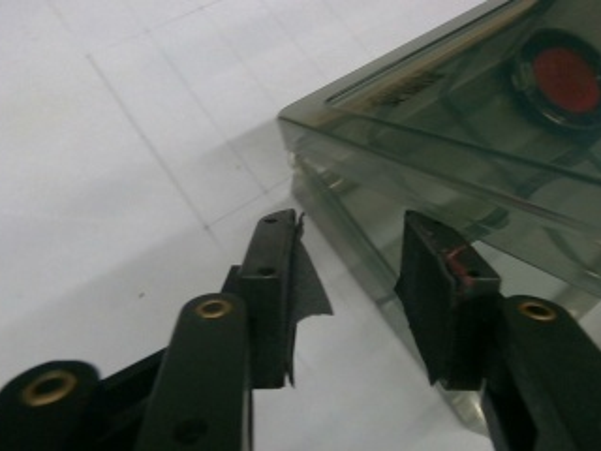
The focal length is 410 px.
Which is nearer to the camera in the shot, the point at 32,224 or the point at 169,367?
the point at 169,367

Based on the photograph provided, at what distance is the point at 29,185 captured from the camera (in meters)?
0.17

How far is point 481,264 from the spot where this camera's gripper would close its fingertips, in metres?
0.04

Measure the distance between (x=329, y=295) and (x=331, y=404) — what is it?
0.140ft

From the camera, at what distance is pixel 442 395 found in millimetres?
164

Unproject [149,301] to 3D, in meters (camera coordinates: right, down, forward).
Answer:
(-0.060, 0.030, 0.162)

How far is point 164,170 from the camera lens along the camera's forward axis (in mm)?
180

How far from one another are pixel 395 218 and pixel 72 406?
0.15 m

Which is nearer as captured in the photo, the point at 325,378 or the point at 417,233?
the point at 417,233

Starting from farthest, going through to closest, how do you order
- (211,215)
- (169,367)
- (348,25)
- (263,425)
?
(348,25)
(211,215)
(263,425)
(169,367)

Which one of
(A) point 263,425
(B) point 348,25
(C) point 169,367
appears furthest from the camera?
(B) point 348,25

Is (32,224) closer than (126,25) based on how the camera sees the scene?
Yes

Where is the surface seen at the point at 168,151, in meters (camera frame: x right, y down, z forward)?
(-0.059, -0.033, 0.183)

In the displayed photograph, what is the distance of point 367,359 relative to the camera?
0.17m

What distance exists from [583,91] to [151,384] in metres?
0.24

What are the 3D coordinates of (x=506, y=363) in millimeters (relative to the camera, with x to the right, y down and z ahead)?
(34, 23, 66)

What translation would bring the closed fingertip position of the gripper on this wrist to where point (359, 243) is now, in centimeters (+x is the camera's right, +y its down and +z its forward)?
(1.4, 0.0, 6.6)

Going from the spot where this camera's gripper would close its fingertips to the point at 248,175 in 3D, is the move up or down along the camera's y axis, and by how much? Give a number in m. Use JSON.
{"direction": "up", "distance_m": 0.030}

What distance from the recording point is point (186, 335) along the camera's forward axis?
0.06m

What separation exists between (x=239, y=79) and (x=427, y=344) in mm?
159

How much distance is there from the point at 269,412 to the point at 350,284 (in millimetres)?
60

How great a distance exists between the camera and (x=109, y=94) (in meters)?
0.19

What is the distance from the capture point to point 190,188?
17.9 centimetres

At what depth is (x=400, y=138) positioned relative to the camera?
0.20m

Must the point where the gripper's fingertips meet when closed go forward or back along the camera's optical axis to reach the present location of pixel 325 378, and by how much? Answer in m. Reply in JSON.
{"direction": "forward", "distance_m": 0.048}

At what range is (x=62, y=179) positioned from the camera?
0.17 meters

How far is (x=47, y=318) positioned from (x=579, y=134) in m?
0.26
